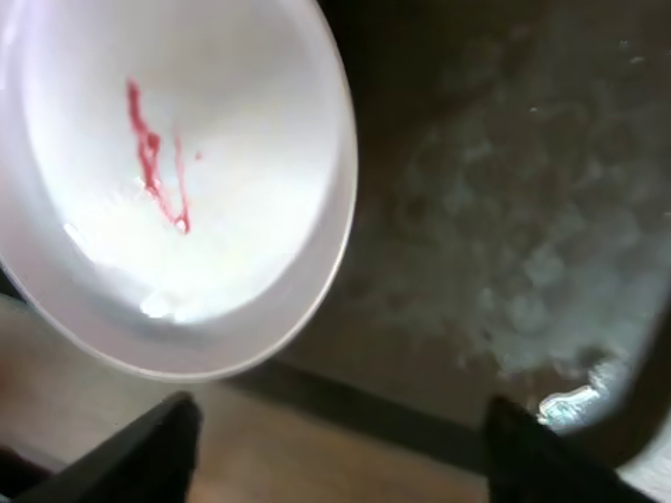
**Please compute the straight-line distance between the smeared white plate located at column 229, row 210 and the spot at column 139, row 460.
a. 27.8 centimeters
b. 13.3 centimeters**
b

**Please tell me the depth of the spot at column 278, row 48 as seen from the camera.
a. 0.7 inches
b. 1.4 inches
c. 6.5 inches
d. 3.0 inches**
c

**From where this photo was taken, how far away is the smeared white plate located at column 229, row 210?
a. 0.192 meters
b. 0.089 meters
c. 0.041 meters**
a

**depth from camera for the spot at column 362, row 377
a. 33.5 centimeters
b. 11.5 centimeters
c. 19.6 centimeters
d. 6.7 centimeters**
c

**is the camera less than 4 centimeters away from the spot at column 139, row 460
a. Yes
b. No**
b

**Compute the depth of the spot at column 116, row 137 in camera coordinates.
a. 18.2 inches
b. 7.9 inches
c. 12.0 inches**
b

